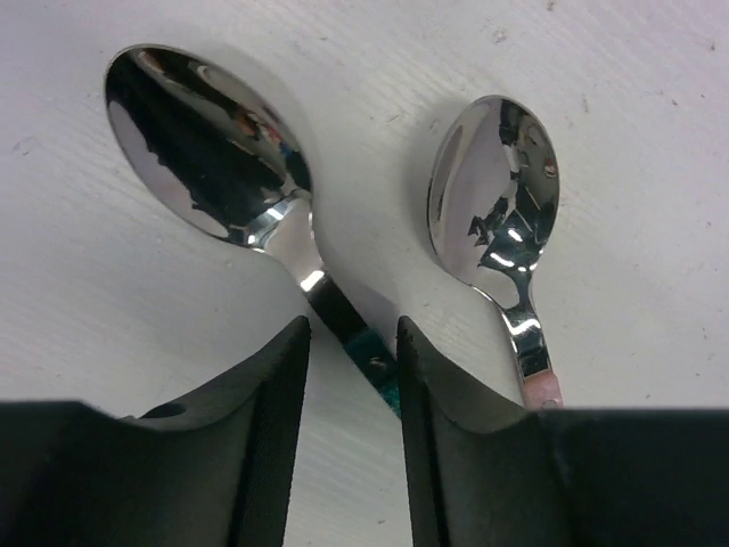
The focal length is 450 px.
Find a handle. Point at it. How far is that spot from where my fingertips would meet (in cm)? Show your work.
Where the fingertips would meet: pixel (347, 350), depth ~ 14.8 cm
Handle: pixel (366, 348), depth ~ 15.0 cm
Forward = object depth - fingertip depth = 15.0 - 14.8 = 0.2 cm
Right of the fingertips ~ 0.6 cm
Down from the fingertips ~ 0.0 cm
Total distance = sqrt(forward**2 + right**2 + down**2) = sqrt(0.2**2 + 0.6**2 + 0.0**2) = 0.6 cm
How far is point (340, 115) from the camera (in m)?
0.131
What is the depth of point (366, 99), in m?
0.130
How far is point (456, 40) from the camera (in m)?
0.127
